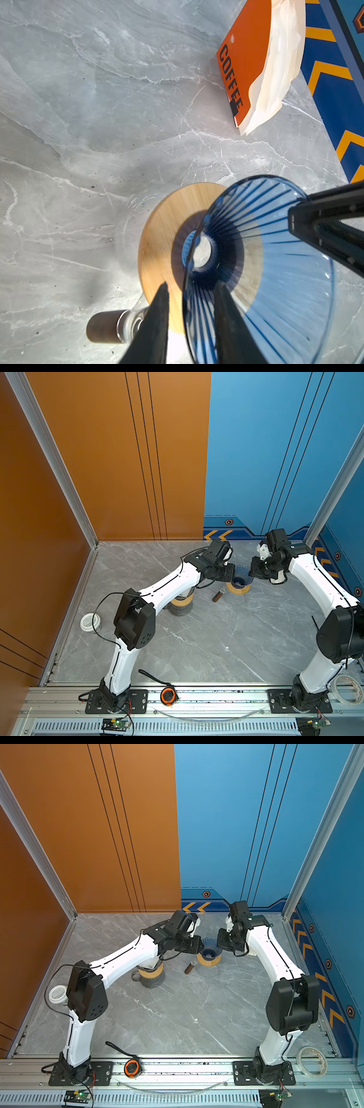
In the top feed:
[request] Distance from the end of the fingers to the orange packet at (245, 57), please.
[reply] Around 28.9 centimetres.
